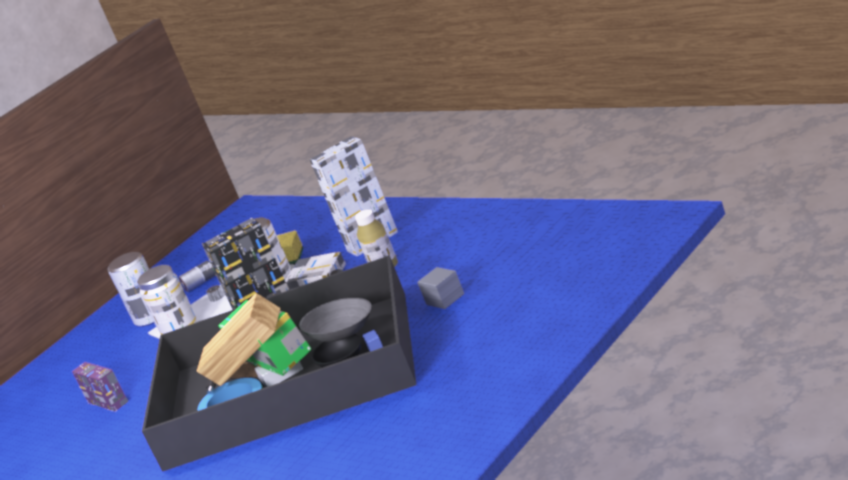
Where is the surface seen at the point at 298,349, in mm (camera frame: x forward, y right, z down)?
(2313, -191, 167)

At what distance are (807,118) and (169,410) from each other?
257.6cm

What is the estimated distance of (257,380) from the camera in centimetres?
233.6

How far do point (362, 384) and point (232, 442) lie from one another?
0.698 ft

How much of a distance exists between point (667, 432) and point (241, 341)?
4.256ft

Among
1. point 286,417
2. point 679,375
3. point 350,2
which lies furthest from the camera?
point 350,2

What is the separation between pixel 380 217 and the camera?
2.68 metres

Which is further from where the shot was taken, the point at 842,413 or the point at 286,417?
the point at 842,413

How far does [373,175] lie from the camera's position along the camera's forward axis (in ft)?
8.72

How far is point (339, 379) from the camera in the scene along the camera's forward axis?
220.0 cm

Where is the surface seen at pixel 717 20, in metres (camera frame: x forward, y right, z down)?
(4.491, 0.868, -0.649)

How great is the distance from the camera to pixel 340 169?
8.601 ft

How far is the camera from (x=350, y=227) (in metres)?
2.66

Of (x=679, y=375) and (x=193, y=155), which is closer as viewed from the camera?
(x=193, y=155)

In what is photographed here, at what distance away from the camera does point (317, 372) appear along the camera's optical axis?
2.19 meters

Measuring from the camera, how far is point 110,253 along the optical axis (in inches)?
115.12

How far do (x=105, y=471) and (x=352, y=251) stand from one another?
2.025 feet
